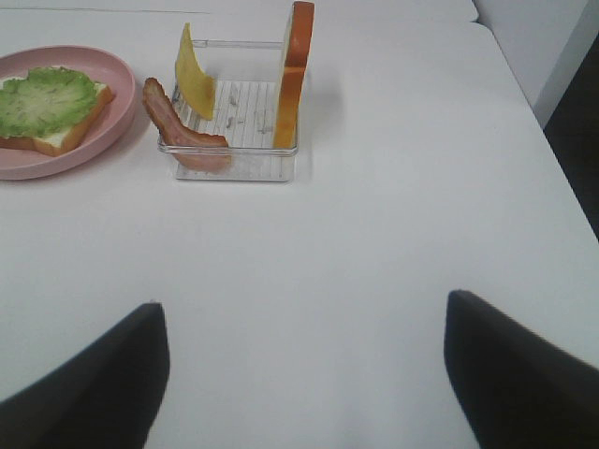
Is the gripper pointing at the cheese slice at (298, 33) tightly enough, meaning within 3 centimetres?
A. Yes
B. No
B

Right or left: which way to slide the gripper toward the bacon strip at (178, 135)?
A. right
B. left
B

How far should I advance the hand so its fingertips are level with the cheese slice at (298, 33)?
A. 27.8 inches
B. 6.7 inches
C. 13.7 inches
C

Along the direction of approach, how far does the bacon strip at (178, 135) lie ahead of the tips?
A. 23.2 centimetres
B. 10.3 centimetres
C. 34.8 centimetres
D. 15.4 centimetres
C

